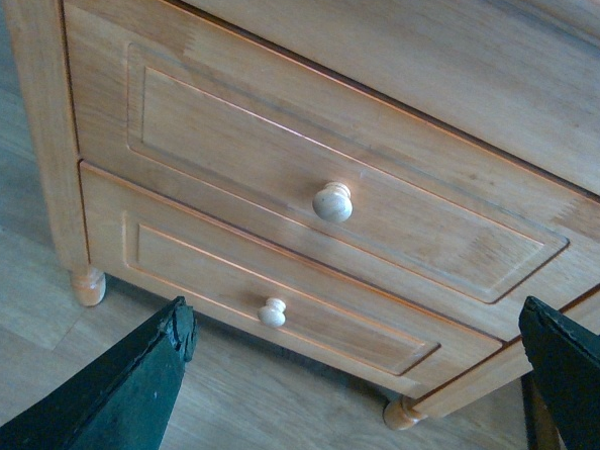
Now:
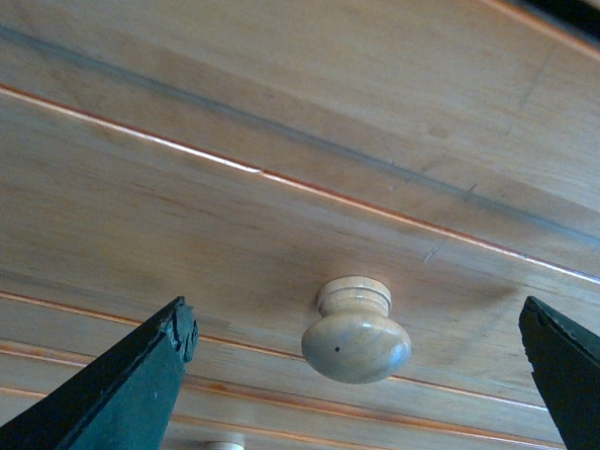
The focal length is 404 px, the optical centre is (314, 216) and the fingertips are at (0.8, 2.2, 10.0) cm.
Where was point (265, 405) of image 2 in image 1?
[299, 264]
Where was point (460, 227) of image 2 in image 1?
[369, 162]
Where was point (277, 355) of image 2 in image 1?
[305, 227]
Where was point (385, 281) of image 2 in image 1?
[347, 185]
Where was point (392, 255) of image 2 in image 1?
[348, 173]
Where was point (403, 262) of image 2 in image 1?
[353, 176]
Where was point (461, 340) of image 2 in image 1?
[384, 223]
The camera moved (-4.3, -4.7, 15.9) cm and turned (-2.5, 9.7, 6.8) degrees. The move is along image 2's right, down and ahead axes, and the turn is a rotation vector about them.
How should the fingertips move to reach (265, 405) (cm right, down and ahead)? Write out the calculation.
Match in image 1: (299, 264)
Lens distortion: small
Corrected for the turn = (299, 264) rotated by (2.5, -9.7, -6.8) degrees = (235, 253)
Parallax in y = 253 - 405 = -152 px
Pixels from centre = 253 - 216 = 37 px
Depth = (focal length * move down - pixels from centre * move ahead) / parallax = (404 * (-4.7) - 37 * 15.9) / (-152) = (-1898.8 - 588.3) / (-152) = -2487.1 / (-152) = 16.4 cm
Right of the camera = (x - centre x) * depth / focal length = (265 - 314) * 16.4 / 404 = -2.0 cm
Down from the camera = (y - centre y) * depth / focal length = (405 - 216) * 16.4 / 404 = 7.7 cm
Offset = (right, down, depth) - fingertips = (-2.0, 7.7, 16.4) - (0.8, 2.2, 10.0) = (-2.8, 5.5, 6.4) cm
If I closed now, would that point be between the fingertips? no
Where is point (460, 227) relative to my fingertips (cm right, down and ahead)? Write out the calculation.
Match in image 1: (369, 162)
Lens distortion: small
Corrected for the turn = (369, 162) rotated by (2.5, -9.7, -6.8) degrees = (293, 142)
Parallax in x = 293 - 460 = -167 px
Pixels from centre = 293 - 314 = -21 px
Depth = (focal length * move right - pixels from centre * move ahead) / parallax = (404 * (-4.3) - (-21) * 15.9) / (-167) = (-1737.2 - (-333.9)) / (-167) = -1403.3 / (-167) = 8.4 cm
Right of the camera = (x - centre x) * depth / focal length = (460 - 314) * 8.4 / 404 = 3.0 cm
Down from the camera = (y - centre y) * depth / focal length = (227 - 216) * 8.4 / 404 = 0.2 cm
Offset = (right, down, depth) - fingertips = (3.0, 0.2, 8.4) - (0.8, 2.2, 10.0) = (2.2, -2.0, -1.6) cm
If I closed now, would that point be between the fingertips? no
